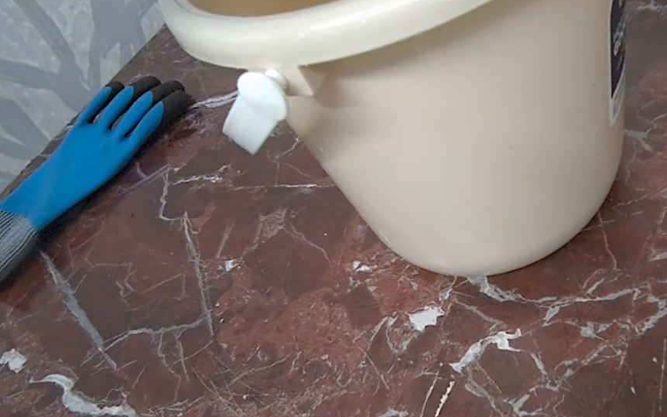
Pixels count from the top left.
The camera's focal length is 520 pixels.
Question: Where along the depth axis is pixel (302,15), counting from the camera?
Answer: It's roughly 173 millimetres from the lens.

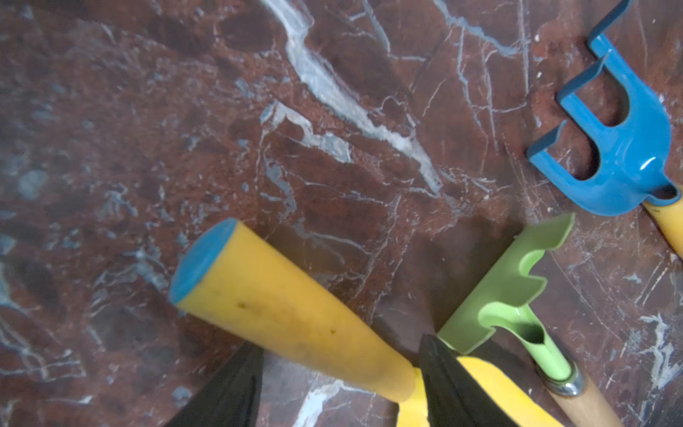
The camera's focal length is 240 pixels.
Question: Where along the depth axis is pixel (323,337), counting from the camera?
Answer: It's roughly 74 millimetres from the lens.

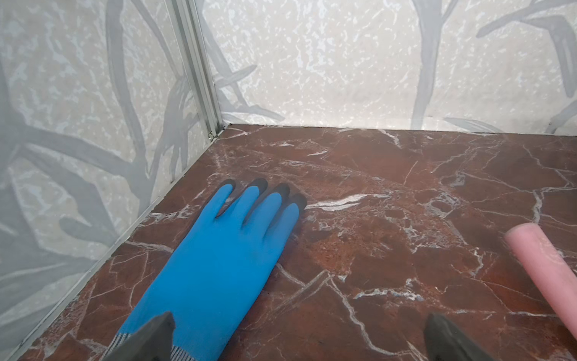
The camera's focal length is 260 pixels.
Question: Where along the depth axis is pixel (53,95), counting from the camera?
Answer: It's roughly 278 millimetres from the lens.

